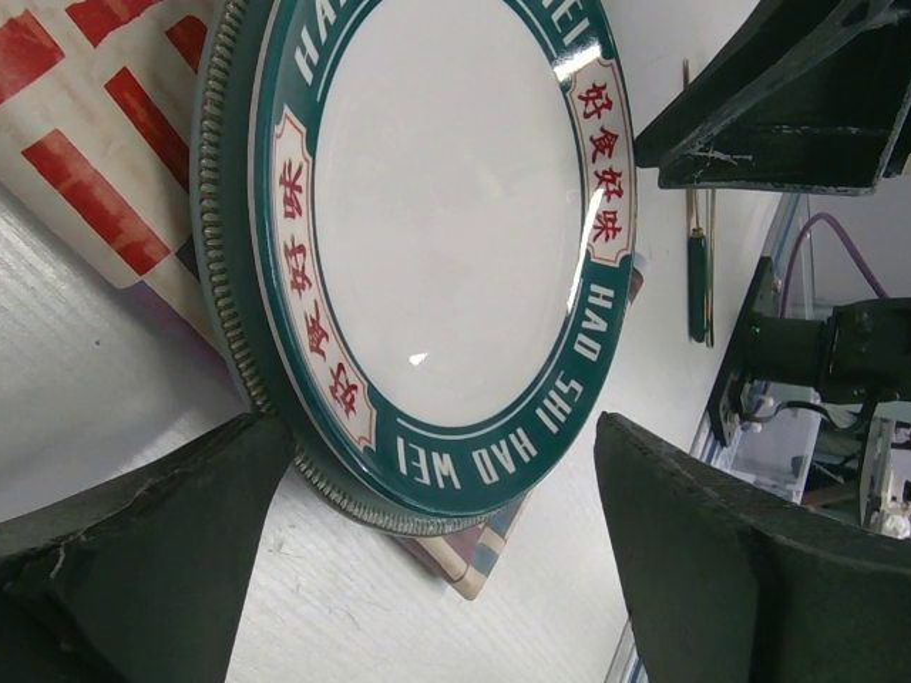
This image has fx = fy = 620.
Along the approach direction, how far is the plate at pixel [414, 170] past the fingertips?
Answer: 0.085 m
